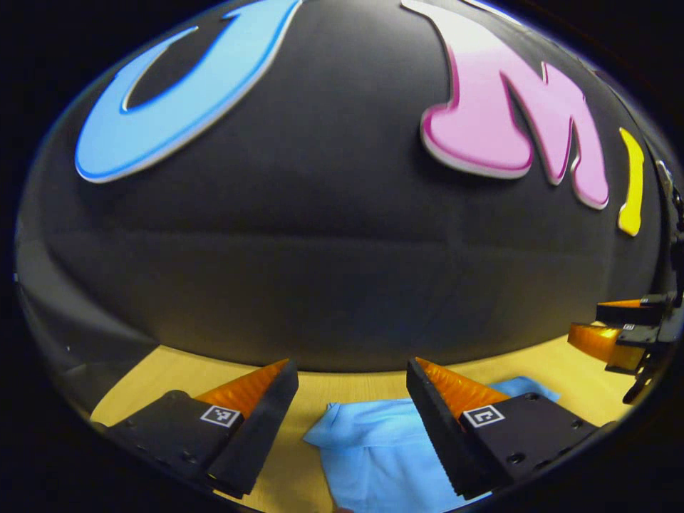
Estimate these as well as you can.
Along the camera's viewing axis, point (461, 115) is 4.8 in out.
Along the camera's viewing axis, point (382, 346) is 9.1 in out.
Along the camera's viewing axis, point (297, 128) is 5.1 in out.
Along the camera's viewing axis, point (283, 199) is 5.9 in out.
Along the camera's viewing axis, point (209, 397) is 2.9 in out.
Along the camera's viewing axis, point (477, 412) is 2.2 in out.
